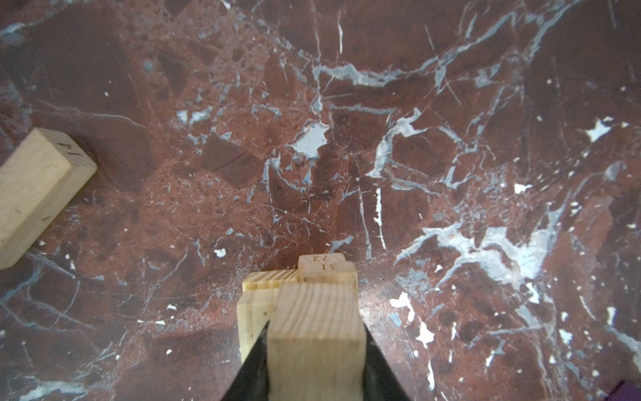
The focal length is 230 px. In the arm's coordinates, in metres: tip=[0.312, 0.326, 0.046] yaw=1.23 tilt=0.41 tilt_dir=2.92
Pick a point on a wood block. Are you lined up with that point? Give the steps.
Wood block: pixel (317, 340)
Going straight down, the gripper lands at: (309, 331)
Offset right in the image ≈ 0.004 m
Offset up in the image ≈ 0.013 m (measured parallel to the ground, though from here the point appears below the landing spot)
Image right, in the arm's axes = (cos(yaw), sin(yaw)) = (cos(1.23), sin(1.23)) = (0.334, 0.942)
Image up, in the arm's axes = (-sin(yaw), cos(yaw)) = (-0.942, 0.334)
Move = offset right × image right + offset up × image up = 0.004 × (0.334, 0.942) + 0.013 × (-0.942, 0.334) = (-0.011, 0.008) m
New position = tip + move = (0.312, 0.326) + (-0.011, 0.008) = (0.301, 0.334) m
Distance to move = √((-0.011)² + 0.008²) = 0.014 m
Lined up (within 0.02 m)? 0.014 < 0.02, so yes
